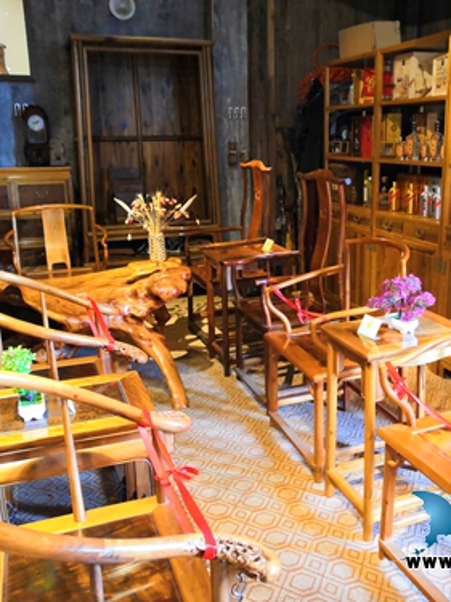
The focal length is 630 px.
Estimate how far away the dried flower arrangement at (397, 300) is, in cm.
244.8
